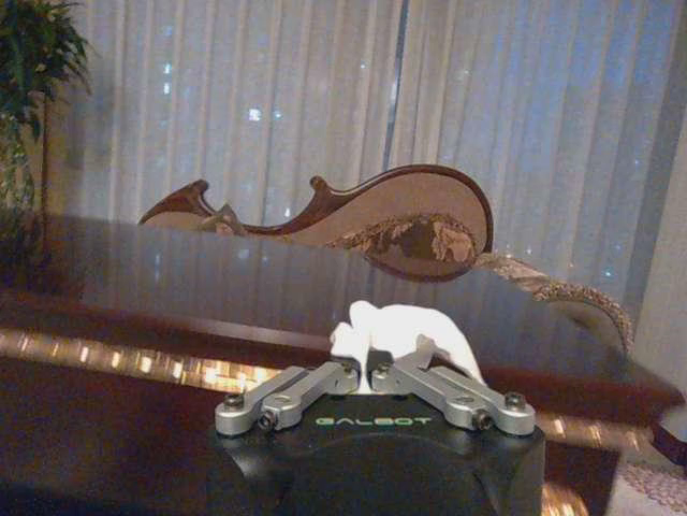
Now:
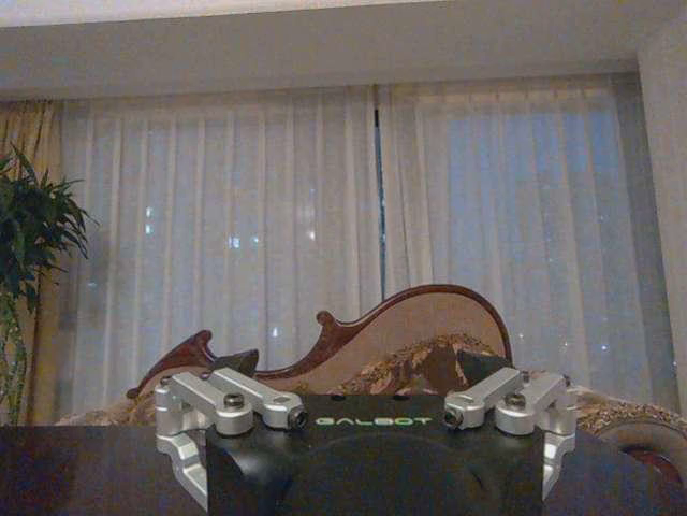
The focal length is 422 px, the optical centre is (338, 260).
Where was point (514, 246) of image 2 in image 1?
[526, 141]
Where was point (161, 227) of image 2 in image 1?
[169, 73]
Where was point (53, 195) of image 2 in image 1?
[51, 17]
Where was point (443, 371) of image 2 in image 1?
[419, 244]
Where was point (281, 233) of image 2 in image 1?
[290, 95]
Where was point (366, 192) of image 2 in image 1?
[383, 61]
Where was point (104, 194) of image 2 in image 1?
[109, 27]
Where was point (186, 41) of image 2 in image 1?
out of view
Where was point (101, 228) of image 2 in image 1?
[106, 65]
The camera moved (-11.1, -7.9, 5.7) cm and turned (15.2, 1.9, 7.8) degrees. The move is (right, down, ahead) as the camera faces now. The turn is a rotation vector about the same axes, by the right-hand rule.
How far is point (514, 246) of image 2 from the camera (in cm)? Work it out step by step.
Same point in image 1: (526, 141)
Lens distortion: small
Corrected for the turn = (526, 141) rotated by (-15.2, -1.9, -7.8) degrees = (492, 235)
Disparity in x = 492 − 514 = -22 px
Pixels from centre = 492 − 338 = 154 px
Depth = (focal length × move right − pixels from centre × move ahead) ÷ disparity = (422 × (-11.1) − 154 × 5.7) ÷ (-22) = (-4684.2 − 877.8) ÷ (-22) = -5562 ÷ (-22) = 252.8 cm
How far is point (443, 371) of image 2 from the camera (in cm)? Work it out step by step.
Same point in image 1: (419, 244)
Lens distortion: small
Corrected for the turn = (419, 244) rotated by (-15.2, -1.9, -7.8) degrees = (411, 347)
Disparity in x = 411 − 443 = -32 px
Pixels from centre = 411 − 338 = 73 px
Depth = (focal length × move right − pixels from centre × move ahead) ÷ disparity = (422 × (-11.1) − 73 × 5.7) ÷ (-32) = (-4684.2 − 416.1) ÷ (-32) = -5100.3 ÷ (-32) = 159.4 cm
